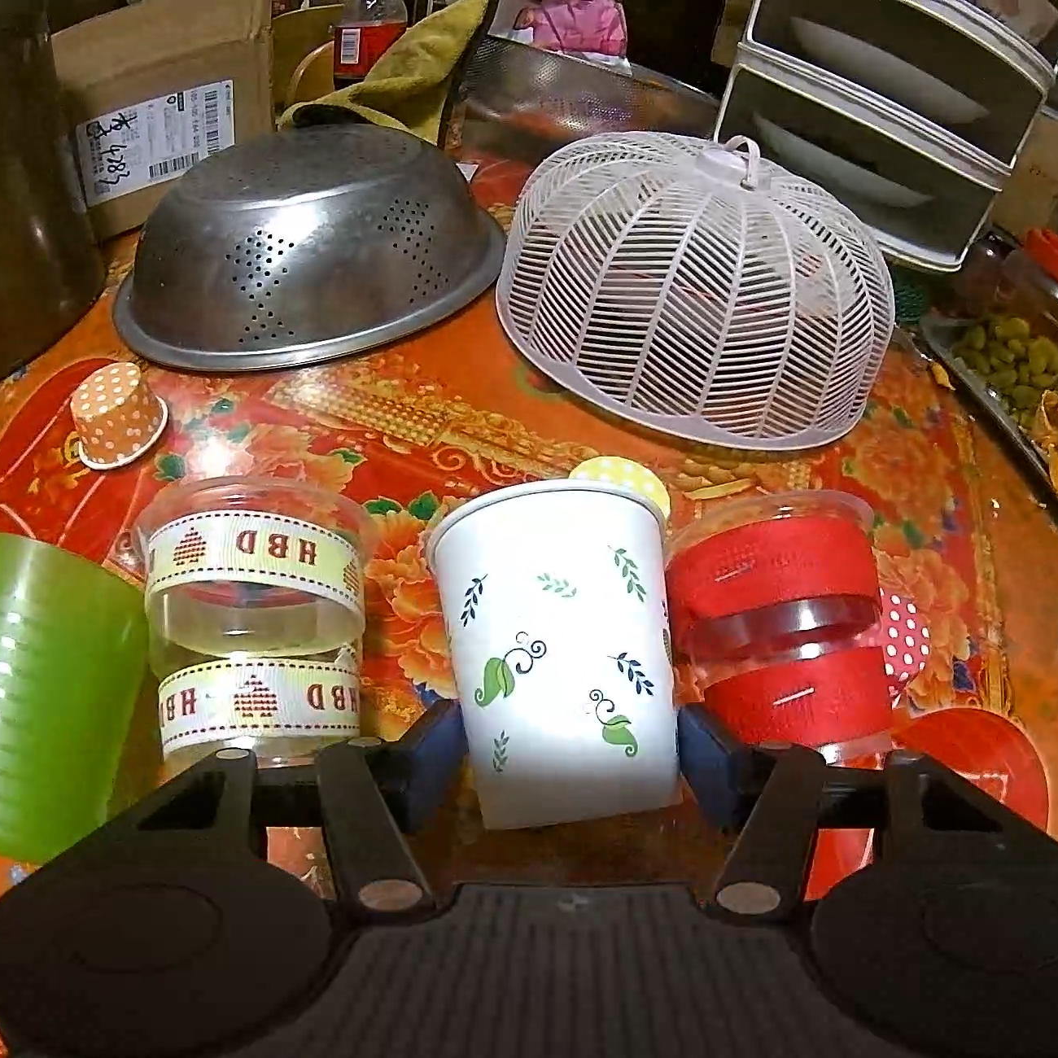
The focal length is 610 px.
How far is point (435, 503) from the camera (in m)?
0.220
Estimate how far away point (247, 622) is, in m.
0.121
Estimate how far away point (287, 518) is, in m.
0.130
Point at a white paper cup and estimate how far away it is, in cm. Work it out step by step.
Pixel: (548, 574)
Endpoints: (536, 483), (585, 818)
Apparent size = √((585 − 536)² + (818 − 483)²) = 339 px
Physical size ≈ 7.4 cm
Depth = focal length × physical size / apparent size = 610 × 7.4 / 339 = 13.3 cm
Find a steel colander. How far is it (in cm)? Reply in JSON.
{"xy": [294, 247], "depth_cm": 23.0}
